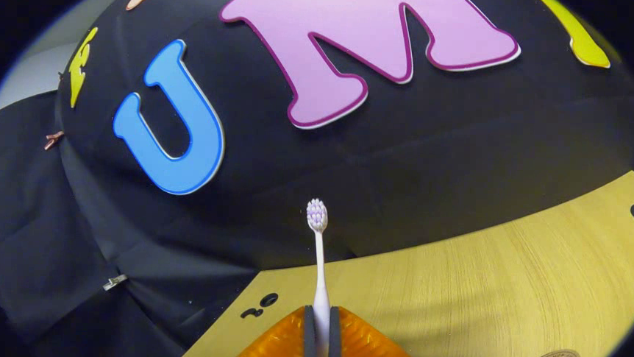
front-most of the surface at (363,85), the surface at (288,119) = the surface at (363,85)
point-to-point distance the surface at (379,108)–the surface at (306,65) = 0.120 m
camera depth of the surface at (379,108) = 0.306 m
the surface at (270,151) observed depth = 0.379 m
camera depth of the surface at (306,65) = 0.292 m
